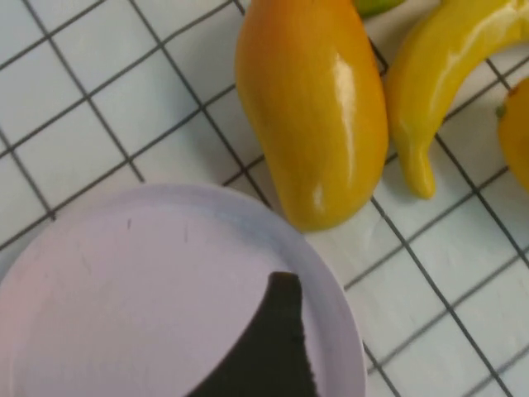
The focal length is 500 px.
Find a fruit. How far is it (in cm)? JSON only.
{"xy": [311, 91], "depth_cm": 22.1}
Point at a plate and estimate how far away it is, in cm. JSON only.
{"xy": [127, 301], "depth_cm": 26.2}
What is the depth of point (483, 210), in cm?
26.6
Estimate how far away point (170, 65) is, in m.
0.28
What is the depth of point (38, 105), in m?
0.28
